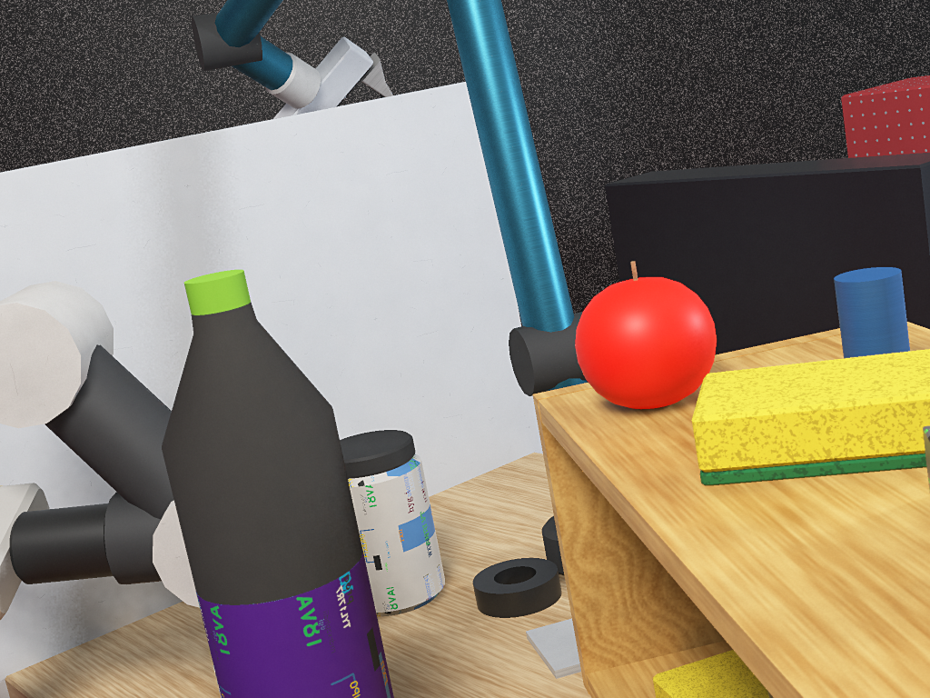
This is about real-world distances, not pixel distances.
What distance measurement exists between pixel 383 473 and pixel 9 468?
0.29 meters

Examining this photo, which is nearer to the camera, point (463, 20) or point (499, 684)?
point (499, 684)

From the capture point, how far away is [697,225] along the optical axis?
84.95 inches

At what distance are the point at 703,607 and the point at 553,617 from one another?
17.99 inches

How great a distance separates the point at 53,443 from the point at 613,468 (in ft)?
1.83

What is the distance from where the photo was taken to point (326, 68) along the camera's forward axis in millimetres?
1319

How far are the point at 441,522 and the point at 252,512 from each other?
552 millimetres

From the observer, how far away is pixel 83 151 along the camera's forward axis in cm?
326.5

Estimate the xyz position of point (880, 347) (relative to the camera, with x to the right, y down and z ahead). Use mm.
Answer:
(209, -1, 653)

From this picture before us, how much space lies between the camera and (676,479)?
0.59m

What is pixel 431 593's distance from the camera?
98.5 cm

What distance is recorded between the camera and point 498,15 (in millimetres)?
954

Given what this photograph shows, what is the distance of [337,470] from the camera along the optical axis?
25.64 inches

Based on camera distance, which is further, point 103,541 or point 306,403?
point 103,541

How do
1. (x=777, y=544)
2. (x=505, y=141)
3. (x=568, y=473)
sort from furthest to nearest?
(x=505, y=141) → (x=568, y=473) → (x=777, y=544)

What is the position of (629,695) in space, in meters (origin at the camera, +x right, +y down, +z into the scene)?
(0.097, 0.205, 0.767)

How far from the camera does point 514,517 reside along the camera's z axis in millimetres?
1141
